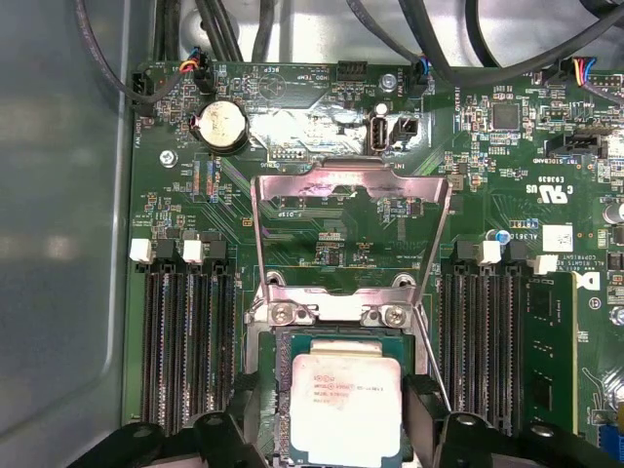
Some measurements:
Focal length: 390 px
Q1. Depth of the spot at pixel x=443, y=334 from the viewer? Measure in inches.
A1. Approximately 6.4in

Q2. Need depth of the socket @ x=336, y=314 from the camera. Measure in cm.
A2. Approximately 16.1cm

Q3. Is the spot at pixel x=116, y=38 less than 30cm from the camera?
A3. Yes

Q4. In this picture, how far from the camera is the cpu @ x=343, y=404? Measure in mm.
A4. Approximately 148mm

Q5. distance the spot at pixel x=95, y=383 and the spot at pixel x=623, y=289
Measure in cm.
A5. Approximately 22.2cm

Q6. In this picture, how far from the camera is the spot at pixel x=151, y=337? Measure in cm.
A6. Approximately 16.2cm

